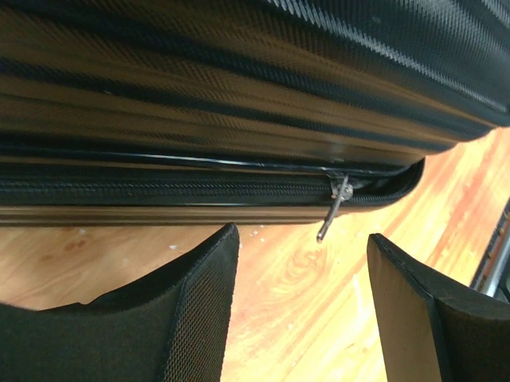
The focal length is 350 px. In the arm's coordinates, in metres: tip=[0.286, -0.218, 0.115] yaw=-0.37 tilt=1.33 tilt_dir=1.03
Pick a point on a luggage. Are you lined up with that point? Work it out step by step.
Luggage: pixel (217, 111)
Going straight down, the gripper lands at: (217, 271)
Gap right in the picture ≈ -0.056 m
Gap up in the picture ≈ 0.020 m
Picture right, in the arm's axes = (cos(yaw), sin(yaw)) = (cos(-0.37), sin(-0.37)) = (0.932, -0.362)
Picture up, in the arm's axes = (-sin(yaw), cos(yaw)) = (0.362, 0.932)
Move = gap right × picture right + gap up × picture up = -0.056 × (0.932, -0.362) + 0.020 × (0.362, 0.932) = (-0.045, 0.039) m
Goal = tip + move = (0.286, -0.218) + (-0.045, 0.039) = (0.241, -0.179) m
Length of the move = √((-0.045)² + 0.039²) = 0.060 m
Lined up (within 0.02 m)? 0.060 ≥ 0.02, so no
